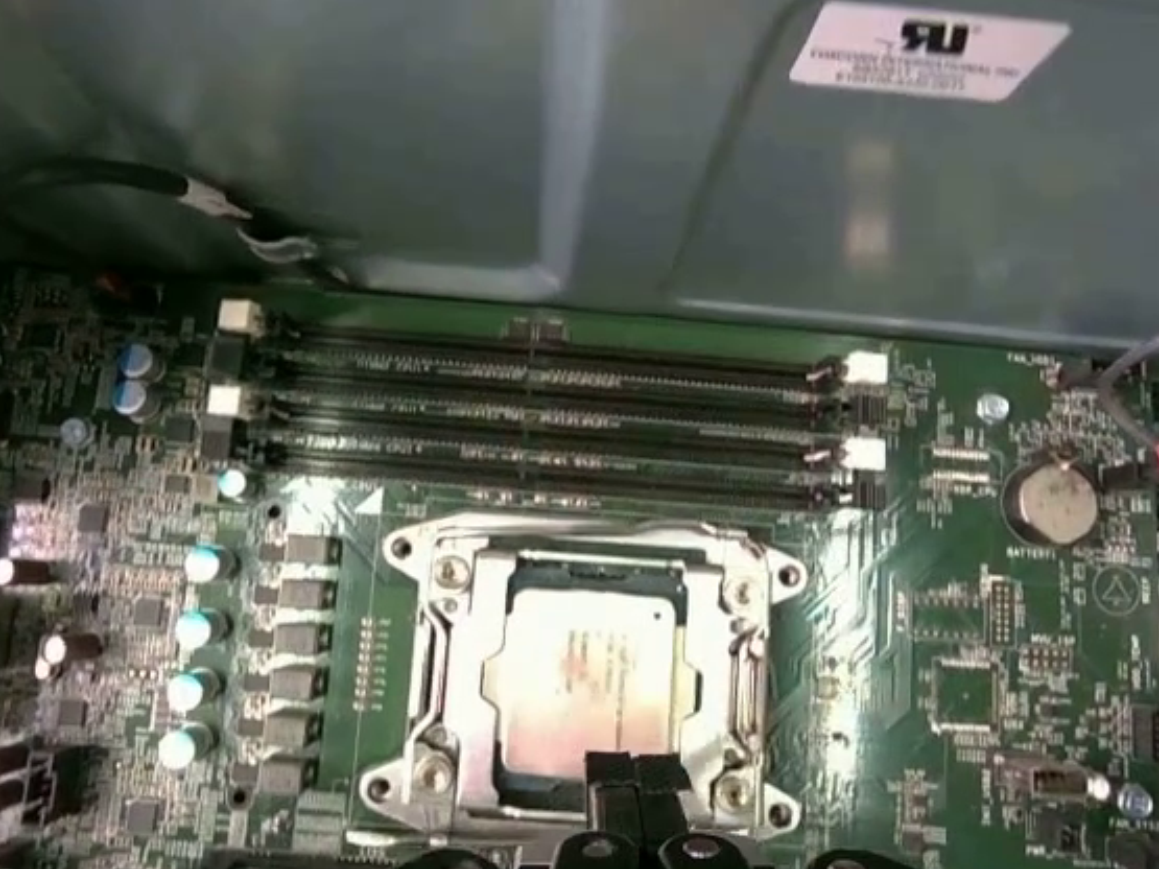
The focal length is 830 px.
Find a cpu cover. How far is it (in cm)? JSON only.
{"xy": [452, 663], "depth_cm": 19.1}
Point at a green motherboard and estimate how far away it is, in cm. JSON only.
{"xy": [970, 650], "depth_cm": 20.3}
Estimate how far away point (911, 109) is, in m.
0.117
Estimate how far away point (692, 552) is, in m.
0.200
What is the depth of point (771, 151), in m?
0.132
